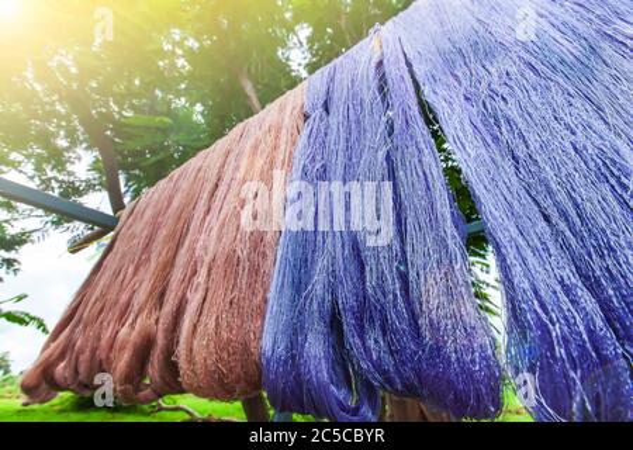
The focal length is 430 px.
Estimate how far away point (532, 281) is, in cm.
54.5
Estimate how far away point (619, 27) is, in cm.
68.7
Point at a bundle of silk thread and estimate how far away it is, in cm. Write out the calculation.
Pixel: (365, 279)
Endpoints: (362, 42), (376, 416)
Apparent size = √((376 - 362)² + (416 - 42)²) = 374 px
Actual size ≈ 60.0 cm
Distance from the camera = focal length · actual size / apparent size = 430 · 60.0 / 374 = 69.0 cm
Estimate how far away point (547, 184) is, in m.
0.607
